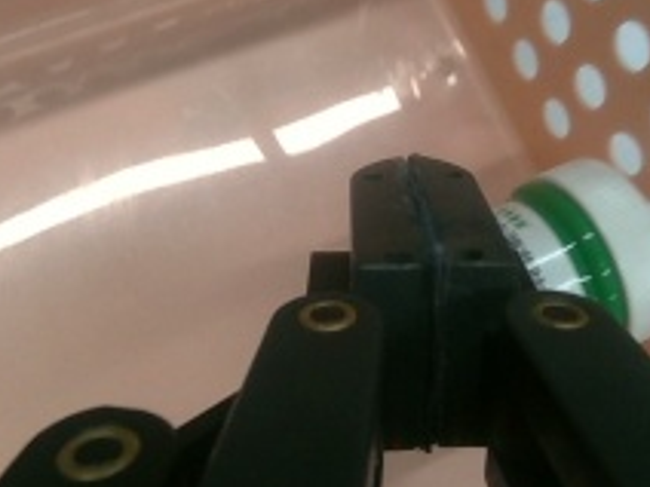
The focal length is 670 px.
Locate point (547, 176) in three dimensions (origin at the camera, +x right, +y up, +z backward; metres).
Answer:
(0.045, 0.014, -0.133)

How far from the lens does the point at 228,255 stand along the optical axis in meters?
0.153

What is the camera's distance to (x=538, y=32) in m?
0.137

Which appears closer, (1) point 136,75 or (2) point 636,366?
(2) point 636,366

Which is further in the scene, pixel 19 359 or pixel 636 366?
pixel 19 359

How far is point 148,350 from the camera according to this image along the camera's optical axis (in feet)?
0.487

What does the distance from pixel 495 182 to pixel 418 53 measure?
3.7cm

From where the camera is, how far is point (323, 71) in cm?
16.3

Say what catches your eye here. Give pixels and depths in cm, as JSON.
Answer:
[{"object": "green-banded bottle", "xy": [584, 246], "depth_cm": 11.9}]

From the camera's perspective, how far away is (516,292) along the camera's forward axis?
0.088m

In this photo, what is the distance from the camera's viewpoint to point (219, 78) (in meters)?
0.161

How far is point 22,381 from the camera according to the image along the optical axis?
0.146 meters

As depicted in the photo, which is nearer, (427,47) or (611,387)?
(611,387)

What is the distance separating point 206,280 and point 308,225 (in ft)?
0.086

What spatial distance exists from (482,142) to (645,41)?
5.5 cm

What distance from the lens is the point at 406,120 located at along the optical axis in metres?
0.162

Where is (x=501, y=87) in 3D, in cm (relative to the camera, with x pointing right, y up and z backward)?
(4.3, 3.8, -15.8)

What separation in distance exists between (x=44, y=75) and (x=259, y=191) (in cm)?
5.6
